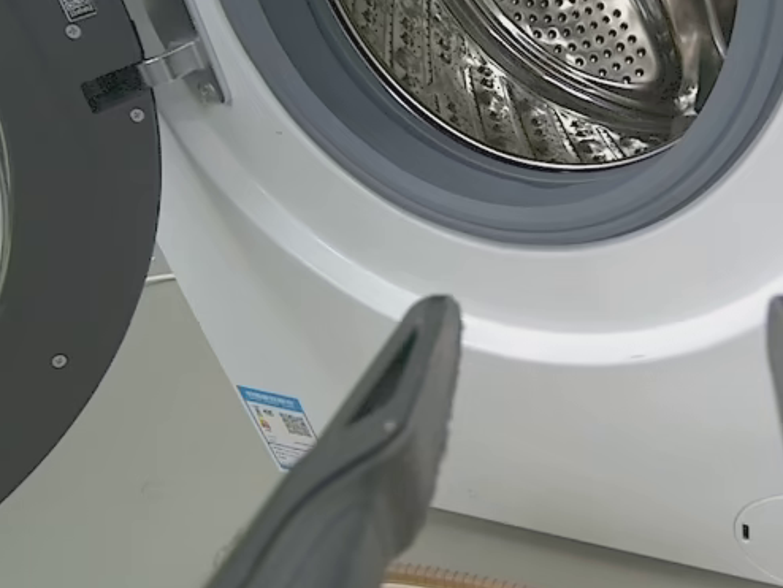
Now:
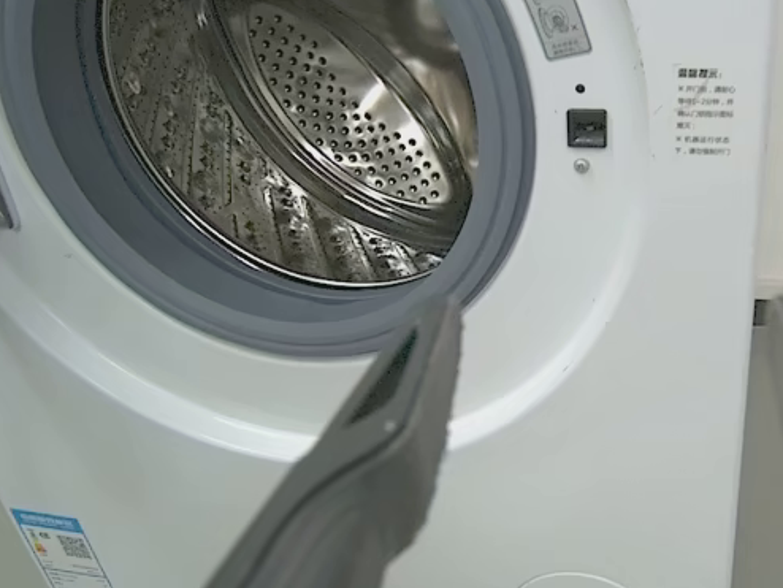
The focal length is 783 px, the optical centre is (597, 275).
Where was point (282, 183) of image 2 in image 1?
[481, 62]
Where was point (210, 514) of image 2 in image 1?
hidden
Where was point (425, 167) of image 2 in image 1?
[630, 41]
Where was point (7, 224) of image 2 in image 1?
[218, 98]
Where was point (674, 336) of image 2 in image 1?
out of view
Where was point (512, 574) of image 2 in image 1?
[739, 492]
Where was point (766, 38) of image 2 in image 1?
out of view
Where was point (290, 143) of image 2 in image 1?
[488, 19]
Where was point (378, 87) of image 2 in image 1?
out of view
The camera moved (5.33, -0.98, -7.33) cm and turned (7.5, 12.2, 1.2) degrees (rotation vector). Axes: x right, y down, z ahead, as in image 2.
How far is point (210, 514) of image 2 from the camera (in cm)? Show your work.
Match in image 1: hidden, so can't triangulate
Estimated depth: about 61.8 cm
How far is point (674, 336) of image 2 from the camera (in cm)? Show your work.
Match in image 1: out of view, so can't triangulate
Estimated depth: about 47.1 cm
